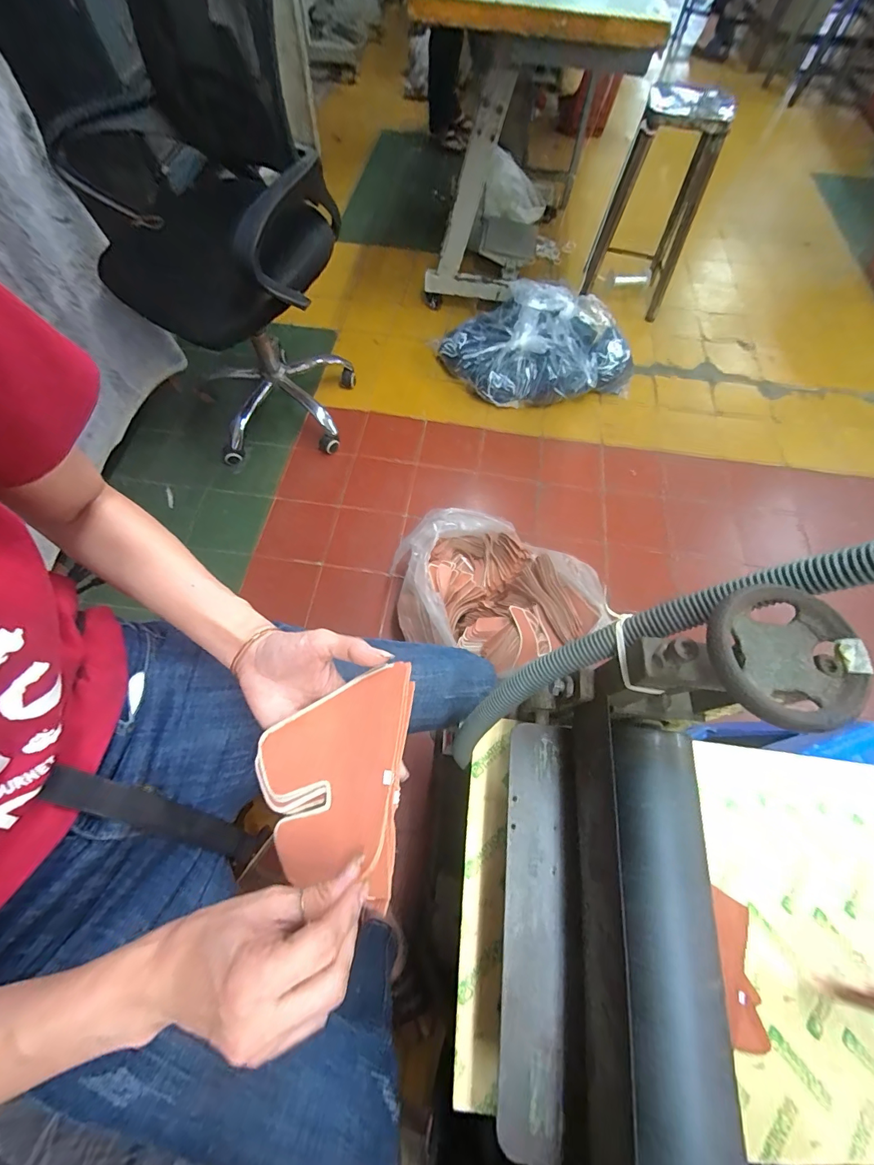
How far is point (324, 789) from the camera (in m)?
0.29
